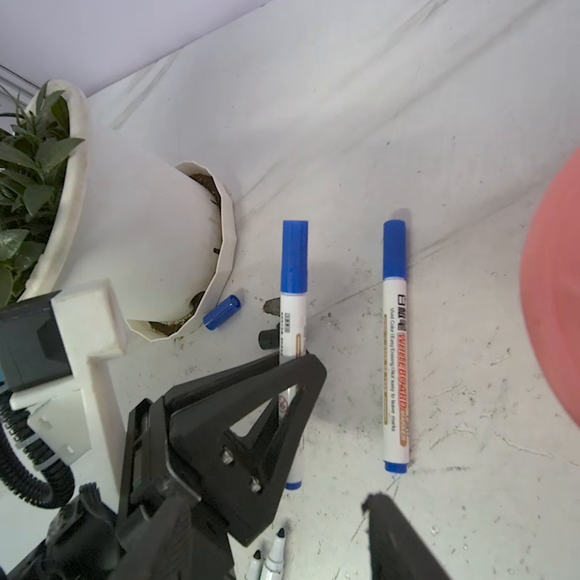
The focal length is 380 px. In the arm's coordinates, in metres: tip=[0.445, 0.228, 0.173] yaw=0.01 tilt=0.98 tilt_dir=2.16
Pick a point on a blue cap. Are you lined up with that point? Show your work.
Blue cap: at (296, 229)
Spot straight below the gripper: (439, 465)
Error right in the picture ≈ -0.030 m
Error up in the picture ≈ 0.106 m
Picture right, in the arm's axes = (cos(yaw), sin(yaw)) = (cos(0.01), sin(0.01)) = (1.000, 0.010)
Picture up, in the arm's axes = (-sin(yaw), cos(yaw)) = (-0.010, 1.000)
Move = error right × picture right + error up × picture up = -0.030 × (1.000, 0.010) + 0.106 × (-0.010, 1.000) = (-0.031, 0.106) m
New position = tip + move = (0.445, 0.228) + (-0.031, 0.106) = (0.414, 0.334) m
Length of the move = √((-0.031)² + 0.106²) = 0.110 m
Lined up (within 0.02 m)? 0.110 ≥ 0.02, so no
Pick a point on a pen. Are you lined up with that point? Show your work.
Pen: at (251, 570)
Spot straight below the gripper: (439, 465)
Error right in the picture ≈ -0.130 m
Error up in the picture ≈ -0.069 m
Picture right, in the arm's axes = (cos(yaw), sin(yaw)) = (cos(0.01), sin(0.01)) = (1.000, 0.010)
Picture up, in the arm's axes = (-sin(yaw), cos(yaw)) = (-0.010, 1.000)
Move = error right × picture right + error up × picture up = -0.130 × (1.000, 0.010) + (-0.069) × (-0.010, 1.000) = (-0.129, -0.070) m
New position = tip + move = (0.445, 0.228) + (-0.129, -0.070) = (0.316, 0.158) m
Length of the move = √((-0.129)² + (-0.070)²) = 0.147 m
Lined up (within 0.02 m)? 0.147 ≥ 0.02, so no
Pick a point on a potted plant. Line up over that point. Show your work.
Potted plant: at (45, 208)
Spot straight below the gripper: (439, 465)
Error right in the picture ≈ -0.165 m
Error up in the picture ≈ 0.137 m
Picture right, in the arm's axes = (cos(yaw), sin(yaw)) = (cos(0.01), sin(0.01)) = (1.000, 0.010)
Picture up, in the arm's axes = (-sin(yaw), cos(yaw)) = (-0.010, 1.000)
Move = error right × picture right + error up × picture up = -0.165 × (1.000, 0.010) + 0.137 × (-0.010, 1.000) = (-0.166, 0.135) m
New position = tip + move = (0.445, 0.228) + (-0.166, 0.135) = (0.279, 0.363) m
Length of the move = √((-0.166)² + 0.135²) = 0.214 m
Already lined up (within 0.02 m)? 0.214 ≥ 0.02, so no
